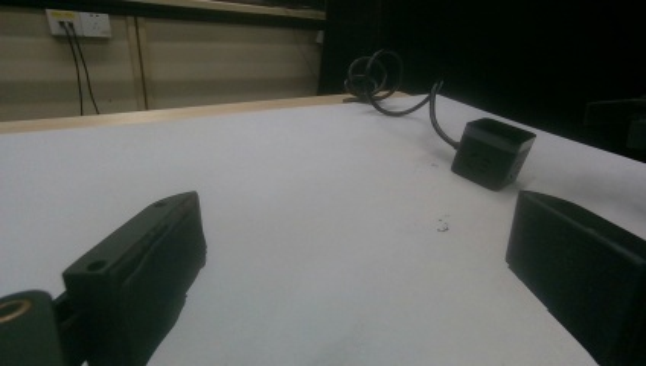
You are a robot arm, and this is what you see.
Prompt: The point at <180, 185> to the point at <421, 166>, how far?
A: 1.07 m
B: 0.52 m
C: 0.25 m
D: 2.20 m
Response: C

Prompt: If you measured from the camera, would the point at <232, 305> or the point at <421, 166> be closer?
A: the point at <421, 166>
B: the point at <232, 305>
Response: B

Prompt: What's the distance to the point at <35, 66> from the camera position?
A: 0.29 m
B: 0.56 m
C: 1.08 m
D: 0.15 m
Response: C

